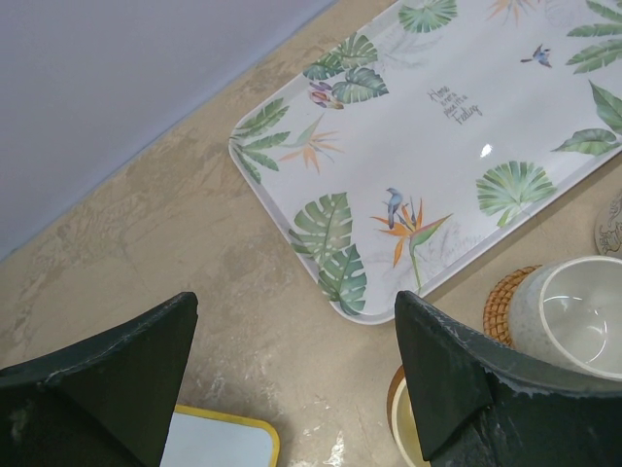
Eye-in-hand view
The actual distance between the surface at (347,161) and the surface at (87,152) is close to 360 millimetres.
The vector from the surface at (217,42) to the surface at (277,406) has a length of 455 millimetres.
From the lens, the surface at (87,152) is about 514 millimetres away.
